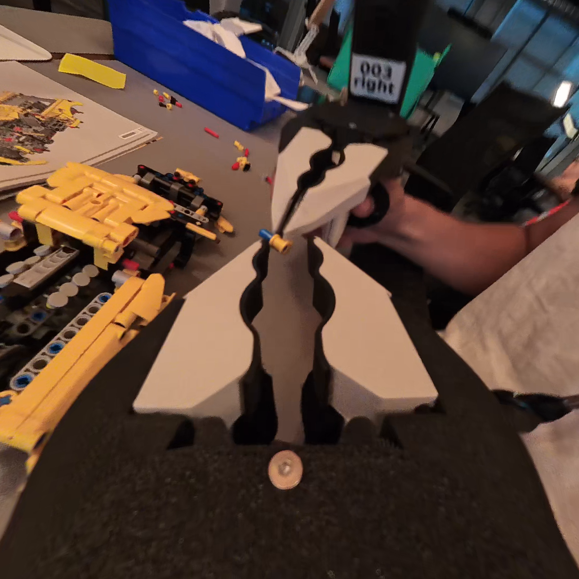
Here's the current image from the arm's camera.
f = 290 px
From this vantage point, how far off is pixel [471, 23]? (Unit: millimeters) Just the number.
4261
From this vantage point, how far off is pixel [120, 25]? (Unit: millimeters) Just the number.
440
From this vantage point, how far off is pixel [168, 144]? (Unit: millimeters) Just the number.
368
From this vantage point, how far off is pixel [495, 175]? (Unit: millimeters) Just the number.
3085
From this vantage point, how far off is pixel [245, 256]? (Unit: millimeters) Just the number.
114
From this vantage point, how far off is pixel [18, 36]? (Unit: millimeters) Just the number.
389
